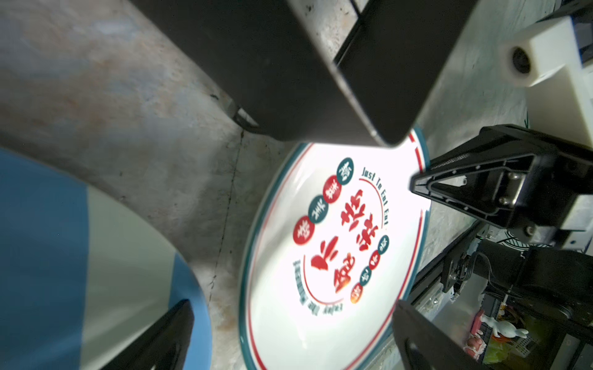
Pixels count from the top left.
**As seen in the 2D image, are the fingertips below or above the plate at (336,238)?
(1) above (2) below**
(2)

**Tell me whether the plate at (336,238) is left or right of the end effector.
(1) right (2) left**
(1)

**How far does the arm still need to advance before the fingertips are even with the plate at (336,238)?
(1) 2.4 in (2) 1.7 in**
(1)

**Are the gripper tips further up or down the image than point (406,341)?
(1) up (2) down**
(1)

